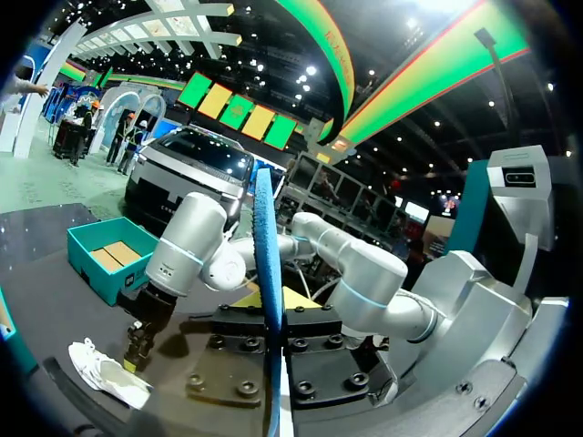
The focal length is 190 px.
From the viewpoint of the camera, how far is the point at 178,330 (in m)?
0.500

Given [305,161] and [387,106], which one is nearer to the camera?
[305,161]

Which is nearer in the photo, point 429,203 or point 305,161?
point 305,161

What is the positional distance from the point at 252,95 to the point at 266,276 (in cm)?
735.5

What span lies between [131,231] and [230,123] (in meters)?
6.405

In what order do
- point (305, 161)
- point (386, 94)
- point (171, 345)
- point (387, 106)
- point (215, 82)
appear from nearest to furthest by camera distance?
1. point (171, 345)
2. point (305, 161)
3. point (386, 94)
4. point (387, 106)
5. point (215, 82)

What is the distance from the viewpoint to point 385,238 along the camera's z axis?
2360mm

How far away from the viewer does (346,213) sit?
2.330 metres

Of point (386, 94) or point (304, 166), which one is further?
point (386, 94)

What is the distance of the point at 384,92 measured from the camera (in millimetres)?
3402

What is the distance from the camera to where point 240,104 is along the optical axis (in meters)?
5.882

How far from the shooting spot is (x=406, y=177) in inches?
237.80

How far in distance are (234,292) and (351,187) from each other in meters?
1.902

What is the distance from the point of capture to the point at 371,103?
13.012ft

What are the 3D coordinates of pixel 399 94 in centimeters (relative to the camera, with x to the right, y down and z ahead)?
(263.9, -286.0, 318.6)

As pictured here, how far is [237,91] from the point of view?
5770 mm

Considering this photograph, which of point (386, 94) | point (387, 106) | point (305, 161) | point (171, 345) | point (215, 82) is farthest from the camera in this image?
point (215, 82)

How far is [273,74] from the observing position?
15.593 feet

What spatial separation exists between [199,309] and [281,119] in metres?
6.715

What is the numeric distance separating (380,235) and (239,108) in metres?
6.162

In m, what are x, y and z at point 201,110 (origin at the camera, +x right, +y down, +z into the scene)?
(-2.953, -3.807, 5.615)

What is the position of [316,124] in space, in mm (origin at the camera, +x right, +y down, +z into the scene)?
(1077, -3219, 6020)

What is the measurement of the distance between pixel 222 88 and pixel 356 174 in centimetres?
573.7
